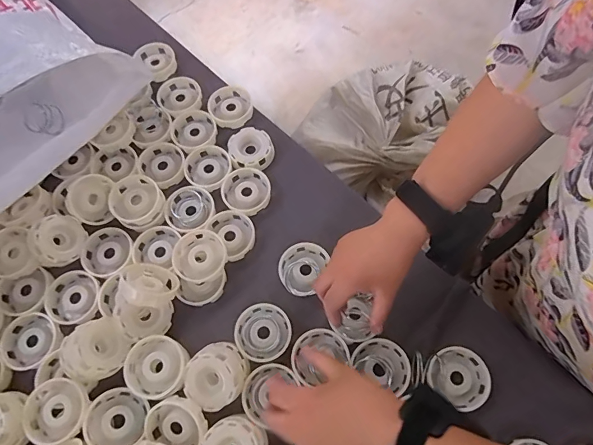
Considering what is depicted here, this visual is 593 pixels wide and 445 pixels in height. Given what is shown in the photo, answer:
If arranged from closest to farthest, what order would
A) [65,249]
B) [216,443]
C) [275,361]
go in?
[216,443], [275,361], [65,249]

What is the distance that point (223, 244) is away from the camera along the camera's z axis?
509 mm

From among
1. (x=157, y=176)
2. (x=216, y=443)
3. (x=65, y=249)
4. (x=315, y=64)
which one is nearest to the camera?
(x=216, y=443)

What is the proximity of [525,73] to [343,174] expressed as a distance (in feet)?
1.344

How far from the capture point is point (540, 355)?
0.472 meters

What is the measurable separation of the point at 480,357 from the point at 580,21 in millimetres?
349

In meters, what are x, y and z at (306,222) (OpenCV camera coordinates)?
(0.013, 0.000, 0.543)

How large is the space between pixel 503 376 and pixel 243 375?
0.973 feet

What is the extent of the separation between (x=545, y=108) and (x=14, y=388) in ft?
2.051

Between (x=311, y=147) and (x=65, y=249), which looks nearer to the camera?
(x=65, y=249)

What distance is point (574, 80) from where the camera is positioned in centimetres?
30.4

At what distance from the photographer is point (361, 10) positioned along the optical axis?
176.8 centimetres

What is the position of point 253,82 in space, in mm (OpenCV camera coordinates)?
(-172, -560, 1611)

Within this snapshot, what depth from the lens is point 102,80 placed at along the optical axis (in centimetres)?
61.8

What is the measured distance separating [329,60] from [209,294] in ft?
4.683

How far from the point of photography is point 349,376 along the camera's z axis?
0.354m

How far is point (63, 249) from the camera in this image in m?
0.511

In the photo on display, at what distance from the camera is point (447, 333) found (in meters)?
0.481

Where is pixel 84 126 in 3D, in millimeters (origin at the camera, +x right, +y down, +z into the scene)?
(-293, -133, 560)

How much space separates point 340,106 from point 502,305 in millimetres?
430

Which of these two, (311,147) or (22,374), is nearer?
(22,374)

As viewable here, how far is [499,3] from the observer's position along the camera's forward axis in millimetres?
1664

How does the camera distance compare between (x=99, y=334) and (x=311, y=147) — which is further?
(x=311, y=147)
